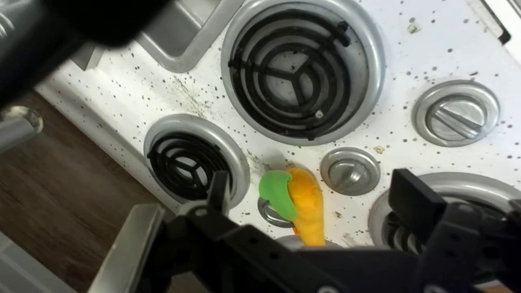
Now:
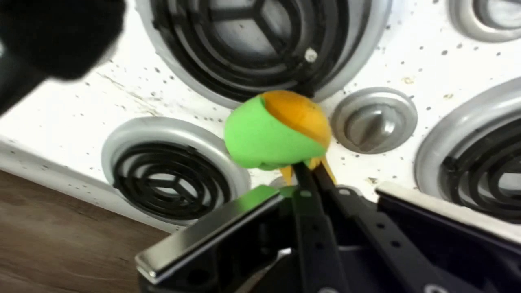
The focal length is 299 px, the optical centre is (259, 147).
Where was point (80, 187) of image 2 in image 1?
[118, 149]
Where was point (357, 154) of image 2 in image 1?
[332, 191]
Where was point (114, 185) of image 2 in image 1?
[147, 156]
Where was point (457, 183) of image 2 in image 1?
[394, 233]
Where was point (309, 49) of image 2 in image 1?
[319, 111]
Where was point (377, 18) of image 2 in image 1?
[367, 105]
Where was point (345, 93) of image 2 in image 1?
[335, 145]
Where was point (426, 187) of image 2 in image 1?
[373, 231]
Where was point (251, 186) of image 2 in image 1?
[247, 191]
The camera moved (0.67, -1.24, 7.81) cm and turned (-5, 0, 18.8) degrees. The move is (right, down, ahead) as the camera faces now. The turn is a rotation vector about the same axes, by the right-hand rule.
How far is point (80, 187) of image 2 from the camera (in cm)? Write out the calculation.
Match in image 1: (118, 149)
Lens distortion: small
With the camera's turn undone = (118, 149) rotated by (5, 0, -18.8) degrees = (122, 169)
Shift in x = 122 - 80 = 42 px
Pixels from centre = 122 - 259 = -137 px
Depth = (focal length × move right - pixels from centre × move ahead) / shift = (299 × 0.67 - (-137) × 7.81) / 42 = (200.33 - (-1069.97)) / 42 = 1270.3 / 42 = 30.2 cm
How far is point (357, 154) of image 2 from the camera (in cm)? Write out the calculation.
Match in image 1: (332, 191)
Lens distortion: small
With the camera's turn undone = (332, 191) rotated by (5, 0, -18.8) degrees = (338, 139)
Shift in x = 338 - 357 = -19 px
Pixels from centre = 338 - 259 = 79 px
Depth = (focal length × move right - pixels from centre × move ahead) / shift = (299 × 0.67 - 79 × 7.81) / (-19) = (200.33 - 616.99) / (-19) = -416.66 / (-19) = 21.9 cm
